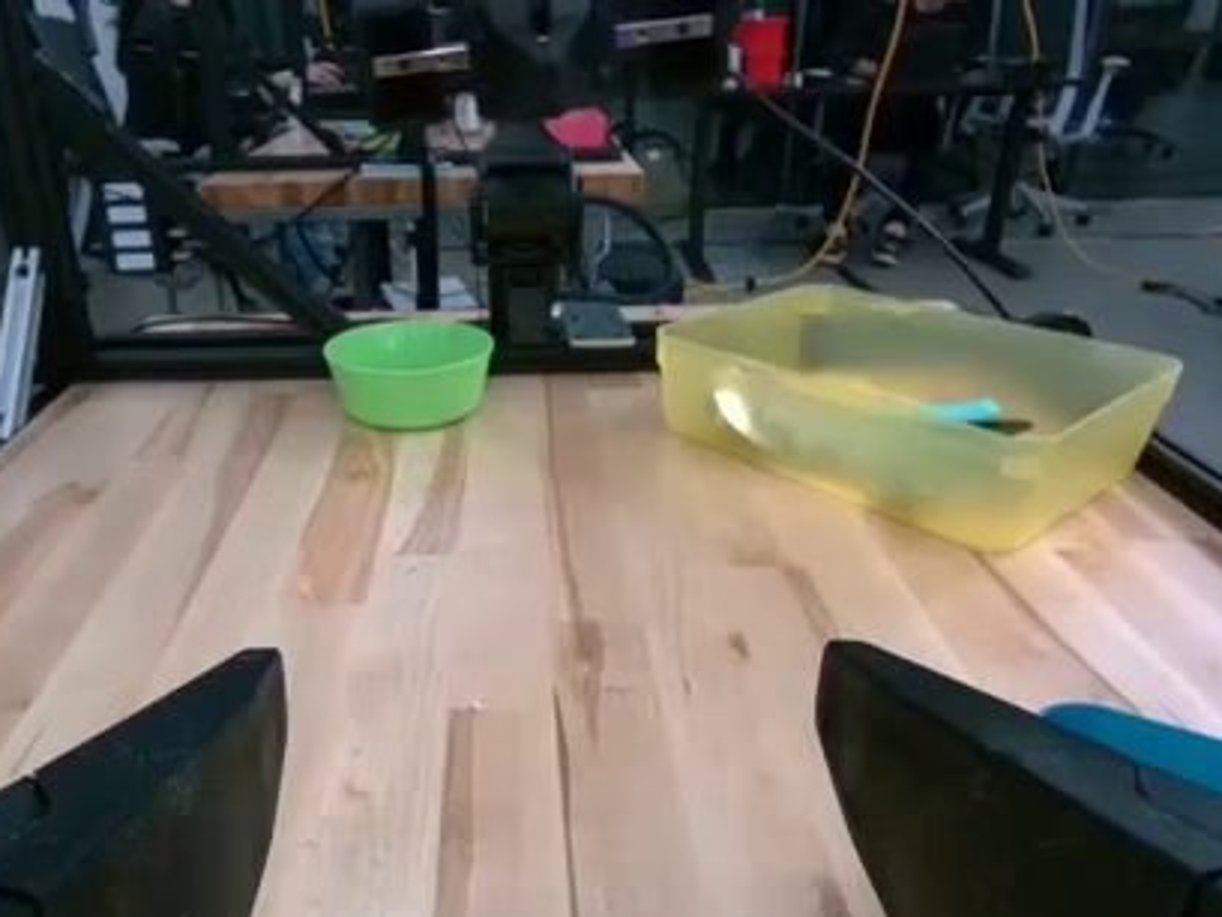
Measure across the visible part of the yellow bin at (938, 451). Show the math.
Actual size ≈ 27.7 cm
Edges: (658, 353), (1133, 466)
Apparent size = √((1133 − 658)² + (466 − 353)²) = 488 px
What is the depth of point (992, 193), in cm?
393.8
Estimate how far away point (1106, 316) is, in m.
3.445
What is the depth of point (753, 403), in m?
0.579
